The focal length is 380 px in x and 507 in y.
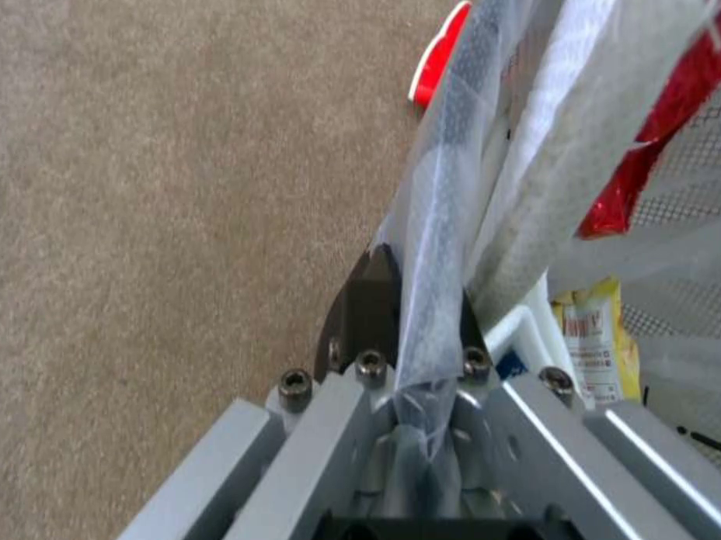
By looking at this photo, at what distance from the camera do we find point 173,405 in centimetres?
30.7

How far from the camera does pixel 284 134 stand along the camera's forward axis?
41.8cm

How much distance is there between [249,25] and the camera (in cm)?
45.7

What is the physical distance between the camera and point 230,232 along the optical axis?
0.367 metres

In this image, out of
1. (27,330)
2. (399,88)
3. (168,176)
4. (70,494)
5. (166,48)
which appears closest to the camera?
(70,494)

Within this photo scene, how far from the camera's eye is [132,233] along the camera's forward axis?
345 mm

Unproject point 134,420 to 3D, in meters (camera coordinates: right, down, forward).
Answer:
(-0.179, 0.090, 0.298)

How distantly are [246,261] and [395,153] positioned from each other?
197 mm

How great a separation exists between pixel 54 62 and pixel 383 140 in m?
0.347

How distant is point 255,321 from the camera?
1.133ft

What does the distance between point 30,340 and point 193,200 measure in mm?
154

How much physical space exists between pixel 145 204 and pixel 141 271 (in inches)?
2.09

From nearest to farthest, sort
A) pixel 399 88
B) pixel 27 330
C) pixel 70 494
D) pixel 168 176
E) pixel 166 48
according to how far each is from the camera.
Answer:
pixel 70 494, pixel 27 330, pixel 168 176, pixel 166 48, pixel 399 88

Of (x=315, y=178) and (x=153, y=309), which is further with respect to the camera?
(x=315, y=178)

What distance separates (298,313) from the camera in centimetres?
35.8

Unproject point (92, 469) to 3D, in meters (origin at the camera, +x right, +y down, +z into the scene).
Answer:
(-0.201, 0.112, 0.281)

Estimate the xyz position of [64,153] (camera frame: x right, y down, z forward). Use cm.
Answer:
(-27.9, -8.3, 35.6)

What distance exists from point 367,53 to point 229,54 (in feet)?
0.553

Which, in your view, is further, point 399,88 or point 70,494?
point 399,88

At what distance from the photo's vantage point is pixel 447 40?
0.446 metres

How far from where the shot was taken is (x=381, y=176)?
430 mm

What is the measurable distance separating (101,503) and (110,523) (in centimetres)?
1.3

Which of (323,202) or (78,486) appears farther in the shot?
(323,202)
